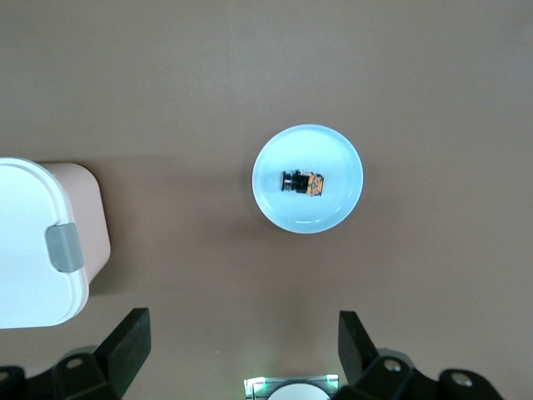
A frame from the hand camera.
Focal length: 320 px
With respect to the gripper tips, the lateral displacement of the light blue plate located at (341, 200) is 14.1 centimeters right.
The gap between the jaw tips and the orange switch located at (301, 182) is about 37.9 centimeters.
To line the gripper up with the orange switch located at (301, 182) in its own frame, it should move 6.8 centimeters right and 4.9 centimeters up.
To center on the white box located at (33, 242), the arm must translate left.
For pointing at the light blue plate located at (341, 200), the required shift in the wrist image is up.
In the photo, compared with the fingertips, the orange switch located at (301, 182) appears higher.
